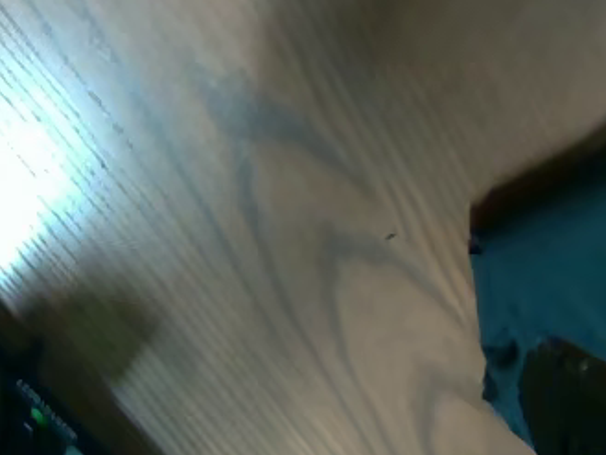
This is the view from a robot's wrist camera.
Question: How much space is there between your fingertips and the dark fabric at (x=595, y=277)? Answer in inches. A rough figure will do. Number only.
Answer: 11

